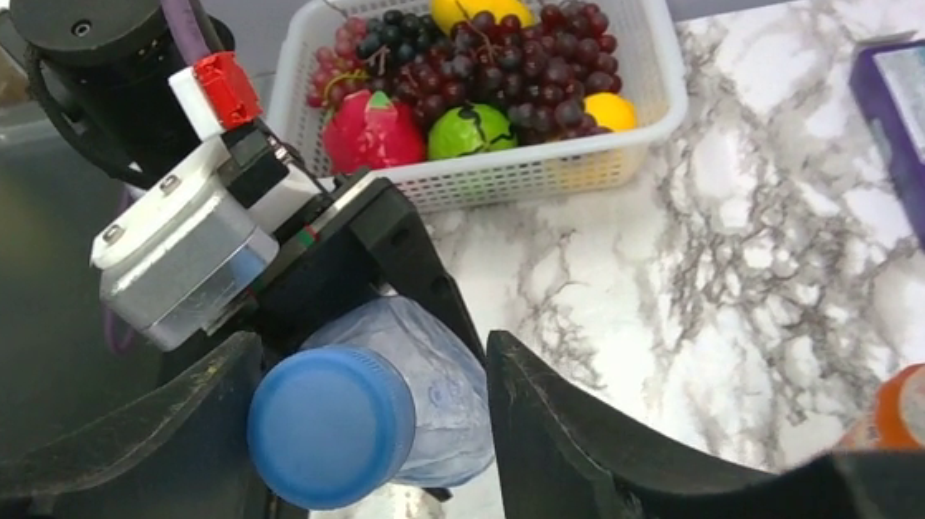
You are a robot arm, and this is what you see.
required jaw opening for the blue cap at (331, 415): 3.3 centimeters
the orange bottle at (894, 423) camera range: 27.6 centimeters
which nearer the purple box at (886, 71) vs the blue cap at (331, 415): the blue cap
3D dist the purple box at (886, 71) to the orange bottle at (894, 423): 38.1 centimeters
